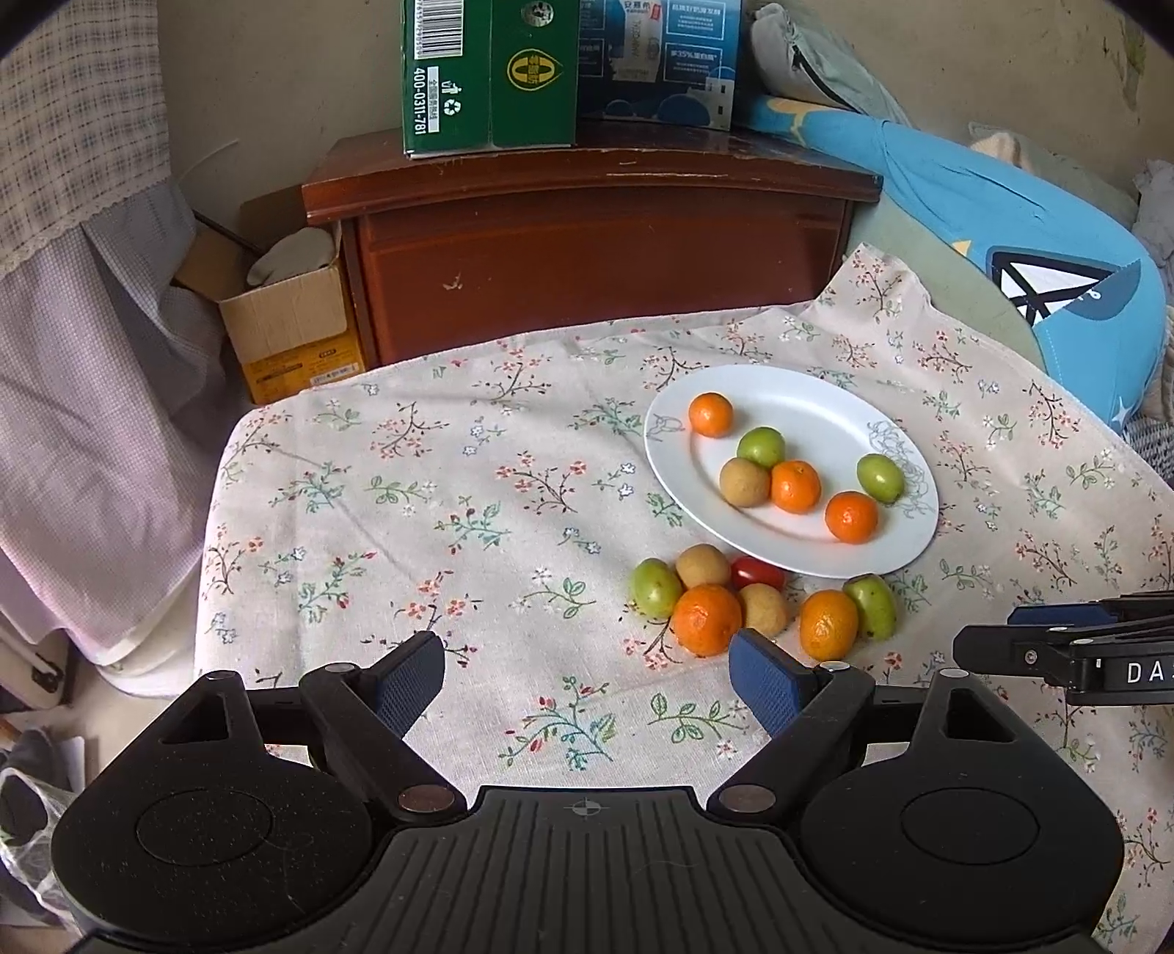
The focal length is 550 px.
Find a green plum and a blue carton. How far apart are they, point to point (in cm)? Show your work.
Green plum: at (658, 588), depth ≈ 25.4 cm
Blue carton: at (662, 61), depth ≈ 45.5 cm
Gap in the image plane ≈ 53.5 cm
Depth gap = 45.5 - 25.4 = 20.1 cm
Distance = sqrt(gap in the image plane^2 + depth gap^2) = sqrt(53.5^2 + 20.1^2) = 57.2 cm
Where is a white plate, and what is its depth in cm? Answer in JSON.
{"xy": [829, 428], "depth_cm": 37.3}
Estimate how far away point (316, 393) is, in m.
0.373
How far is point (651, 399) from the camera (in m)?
0.390
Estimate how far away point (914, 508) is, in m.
0.308
